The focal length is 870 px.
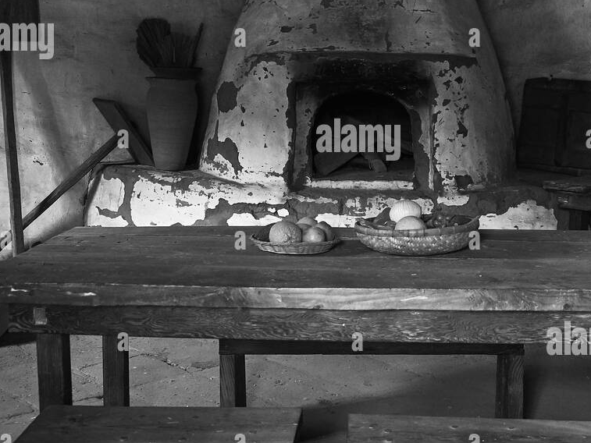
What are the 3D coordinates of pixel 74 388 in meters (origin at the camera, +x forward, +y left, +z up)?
(4.33, 1.06, -0.80)

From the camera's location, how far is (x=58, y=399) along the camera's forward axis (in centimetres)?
295

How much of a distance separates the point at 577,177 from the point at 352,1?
1.78 m

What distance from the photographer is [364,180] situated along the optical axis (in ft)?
18.2

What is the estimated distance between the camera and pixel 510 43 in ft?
19.9

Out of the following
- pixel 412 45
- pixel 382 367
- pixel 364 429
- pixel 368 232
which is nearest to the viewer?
pixel 364 429

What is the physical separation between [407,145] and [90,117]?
216 cm

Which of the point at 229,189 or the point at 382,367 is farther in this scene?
the point at 229,189

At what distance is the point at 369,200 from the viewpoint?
530cm

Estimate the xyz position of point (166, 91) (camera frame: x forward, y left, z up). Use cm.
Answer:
(569, 83, 84)

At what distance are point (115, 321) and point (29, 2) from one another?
10.5 feet

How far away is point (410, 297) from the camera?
2.50 m

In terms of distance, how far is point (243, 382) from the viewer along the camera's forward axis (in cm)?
368

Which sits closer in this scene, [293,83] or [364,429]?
[364,429]

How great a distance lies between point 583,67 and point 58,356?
4.13 metres

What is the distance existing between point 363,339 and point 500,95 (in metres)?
3.41

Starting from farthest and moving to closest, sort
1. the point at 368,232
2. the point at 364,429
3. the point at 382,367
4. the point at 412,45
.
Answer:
the point at 412,45, the point at 382,367, the point at 368,232, the point at 364,429

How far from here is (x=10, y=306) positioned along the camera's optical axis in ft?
9.03

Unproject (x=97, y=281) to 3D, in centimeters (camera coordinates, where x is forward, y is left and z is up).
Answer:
(267, 59, -18)

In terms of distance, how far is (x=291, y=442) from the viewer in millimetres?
2401

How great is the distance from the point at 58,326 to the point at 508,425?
1.38m

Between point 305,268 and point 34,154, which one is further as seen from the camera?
point 34,154

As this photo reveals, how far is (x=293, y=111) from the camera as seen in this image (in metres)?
5.44
